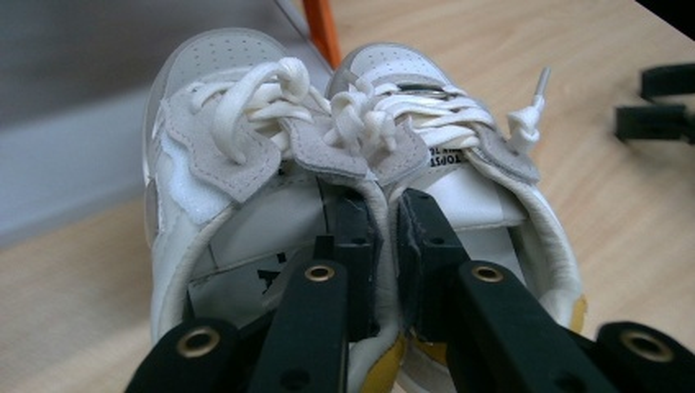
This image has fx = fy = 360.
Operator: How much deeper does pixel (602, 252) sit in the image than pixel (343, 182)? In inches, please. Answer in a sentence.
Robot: Pixel (602, 252) sits 4.9 in further back.
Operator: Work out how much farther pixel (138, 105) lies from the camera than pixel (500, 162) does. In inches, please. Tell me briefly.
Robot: Just about 4.7 in.
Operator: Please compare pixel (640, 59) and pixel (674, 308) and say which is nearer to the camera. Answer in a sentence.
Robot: It looks like pixel (674, 308) is nearer.
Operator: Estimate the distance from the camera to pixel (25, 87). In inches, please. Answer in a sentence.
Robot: The camera is 8.6 in from pixel (25, 87).
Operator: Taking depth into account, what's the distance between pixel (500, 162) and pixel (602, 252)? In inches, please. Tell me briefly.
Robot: Just about 6.6 in.
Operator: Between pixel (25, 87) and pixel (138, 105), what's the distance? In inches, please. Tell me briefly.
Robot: Looks like 2.7 in.
